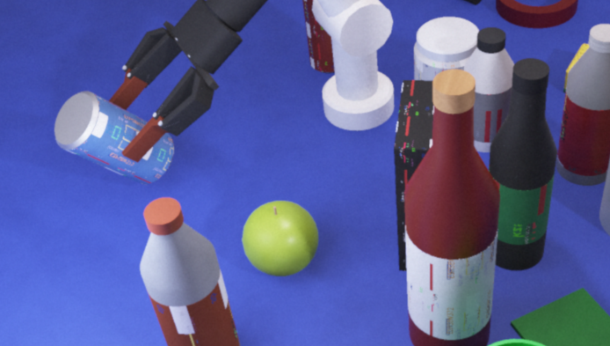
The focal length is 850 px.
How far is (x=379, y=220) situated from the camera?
0.93 metres

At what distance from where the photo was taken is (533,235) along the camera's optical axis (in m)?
0.83

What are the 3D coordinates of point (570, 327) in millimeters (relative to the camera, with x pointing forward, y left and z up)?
(801, -248, -144)

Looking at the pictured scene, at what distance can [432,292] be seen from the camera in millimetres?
726

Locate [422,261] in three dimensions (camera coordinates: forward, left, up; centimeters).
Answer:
(70.6, -9.7, -7.2)

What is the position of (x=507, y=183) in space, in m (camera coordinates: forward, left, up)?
(0.784, -0.185, -0.010)

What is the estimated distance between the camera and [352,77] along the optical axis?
1000mm

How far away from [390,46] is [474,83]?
55.9 centimetres

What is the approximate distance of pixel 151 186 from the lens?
39.62 inches

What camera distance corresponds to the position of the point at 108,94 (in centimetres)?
114.4

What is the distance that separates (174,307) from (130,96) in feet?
1.04

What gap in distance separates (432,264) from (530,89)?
0.556ft

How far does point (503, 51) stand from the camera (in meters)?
0.92

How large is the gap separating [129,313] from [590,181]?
510mm

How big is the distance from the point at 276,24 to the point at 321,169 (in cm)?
31.3

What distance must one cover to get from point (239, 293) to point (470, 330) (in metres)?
0.24

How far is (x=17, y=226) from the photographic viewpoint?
0.98 m

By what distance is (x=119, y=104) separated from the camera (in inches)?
37.39
